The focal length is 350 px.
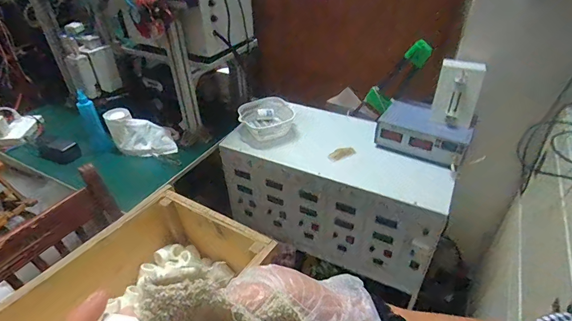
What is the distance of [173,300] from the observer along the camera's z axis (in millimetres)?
171

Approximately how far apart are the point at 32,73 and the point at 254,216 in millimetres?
1422

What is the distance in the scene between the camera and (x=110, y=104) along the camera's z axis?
1200mm

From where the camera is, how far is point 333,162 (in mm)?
1072

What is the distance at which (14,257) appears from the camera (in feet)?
2.38

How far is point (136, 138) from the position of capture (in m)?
1.12

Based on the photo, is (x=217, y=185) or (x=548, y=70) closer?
(x=548, y=70)

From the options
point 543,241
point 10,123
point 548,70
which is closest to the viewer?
point 548,70

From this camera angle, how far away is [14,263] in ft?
2.38

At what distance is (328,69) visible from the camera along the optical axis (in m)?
1.29

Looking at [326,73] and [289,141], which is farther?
[326,73]

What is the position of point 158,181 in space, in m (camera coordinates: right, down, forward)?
(-0.431, 0.070, 1.180)

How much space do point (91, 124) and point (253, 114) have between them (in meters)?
0.53

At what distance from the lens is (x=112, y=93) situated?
47.23 inches

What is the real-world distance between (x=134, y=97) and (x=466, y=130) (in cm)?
110.7

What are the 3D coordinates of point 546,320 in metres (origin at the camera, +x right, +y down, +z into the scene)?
(0.215, 0.132, 0.286)

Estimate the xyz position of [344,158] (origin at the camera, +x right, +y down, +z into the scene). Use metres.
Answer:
(0.180, -0.006, 1.073)

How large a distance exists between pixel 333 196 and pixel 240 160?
33.2 cm

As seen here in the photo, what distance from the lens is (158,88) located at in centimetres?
118.2

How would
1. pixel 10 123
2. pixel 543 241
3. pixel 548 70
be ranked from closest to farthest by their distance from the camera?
pixel 548 70, pixel 543 241, pixel 10 123

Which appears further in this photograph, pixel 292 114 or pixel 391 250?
pixel 292 114

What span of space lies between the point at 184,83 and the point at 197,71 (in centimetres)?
5.7

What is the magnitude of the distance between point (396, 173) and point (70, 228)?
85.9 centimetres
